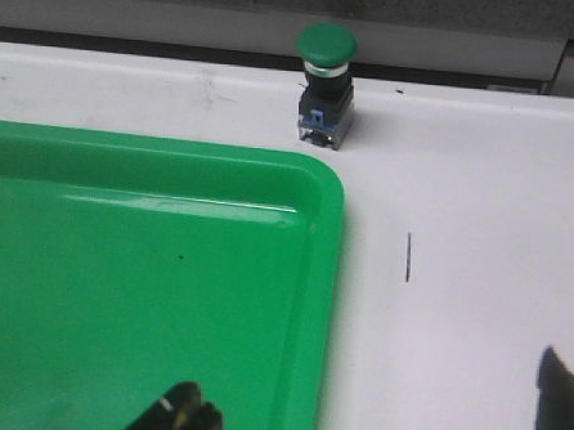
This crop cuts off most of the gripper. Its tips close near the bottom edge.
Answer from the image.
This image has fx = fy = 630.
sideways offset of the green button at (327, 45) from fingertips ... 2.7 centimetres left.
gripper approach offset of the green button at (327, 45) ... 31.7 centimetres.
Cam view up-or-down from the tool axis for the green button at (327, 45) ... Up.
